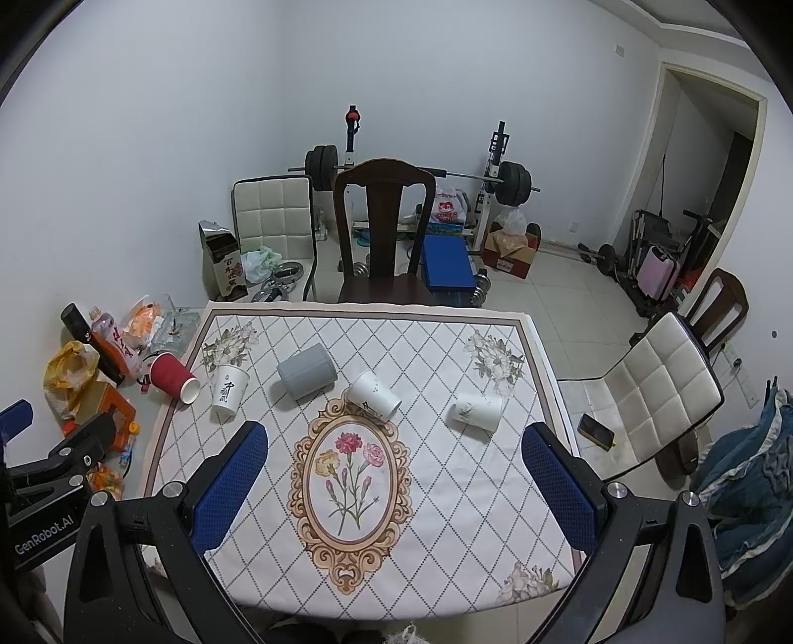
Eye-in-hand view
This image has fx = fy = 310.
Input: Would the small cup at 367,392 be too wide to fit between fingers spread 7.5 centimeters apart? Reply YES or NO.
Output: NO.
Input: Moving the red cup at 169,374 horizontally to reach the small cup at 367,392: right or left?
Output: Right.
